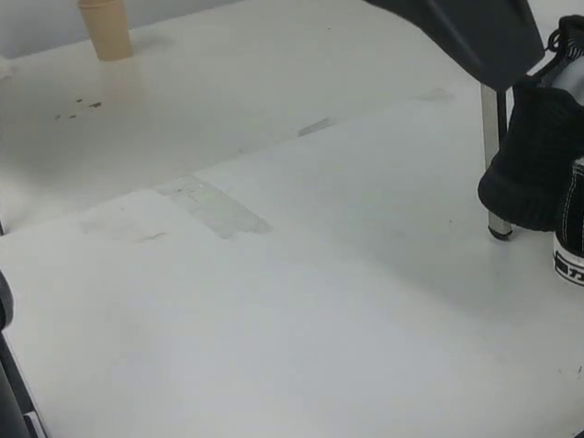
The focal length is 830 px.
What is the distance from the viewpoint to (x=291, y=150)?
0.947 m

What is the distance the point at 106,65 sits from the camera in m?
1.345

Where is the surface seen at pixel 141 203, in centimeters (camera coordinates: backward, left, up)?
(-87.9, 15.4, 1.6)

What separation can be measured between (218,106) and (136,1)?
52.8 cm

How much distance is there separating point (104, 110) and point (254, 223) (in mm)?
441

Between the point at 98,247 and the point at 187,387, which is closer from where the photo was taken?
the point at 187,387

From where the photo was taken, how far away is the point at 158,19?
5.189 ft

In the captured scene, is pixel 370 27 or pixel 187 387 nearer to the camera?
pixel 187 387

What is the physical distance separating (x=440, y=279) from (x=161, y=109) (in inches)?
22.67

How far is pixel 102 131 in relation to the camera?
108.8cm

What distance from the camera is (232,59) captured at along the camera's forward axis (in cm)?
129.5

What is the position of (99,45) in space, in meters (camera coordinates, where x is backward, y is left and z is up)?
(-1.332, 0.294, 0.266)

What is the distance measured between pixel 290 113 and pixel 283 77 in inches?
5.45

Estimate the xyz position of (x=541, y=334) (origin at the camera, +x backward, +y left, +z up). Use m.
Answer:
(-0.592, -0.181, -0.084)

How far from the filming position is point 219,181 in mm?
898

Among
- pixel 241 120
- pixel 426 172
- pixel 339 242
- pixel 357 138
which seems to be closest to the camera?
pixel 339 242

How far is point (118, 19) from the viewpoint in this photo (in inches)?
52.07

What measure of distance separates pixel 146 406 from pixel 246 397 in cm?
7.1

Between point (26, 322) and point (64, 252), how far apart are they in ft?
0.366

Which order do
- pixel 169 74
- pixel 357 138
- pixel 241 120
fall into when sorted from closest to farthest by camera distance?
pixel 357 138 → pixel 241 120 → pixel 169 74

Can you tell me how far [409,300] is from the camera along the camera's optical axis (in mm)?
655

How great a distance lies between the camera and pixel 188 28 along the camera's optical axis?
1.481m

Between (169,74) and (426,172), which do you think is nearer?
(426,172)
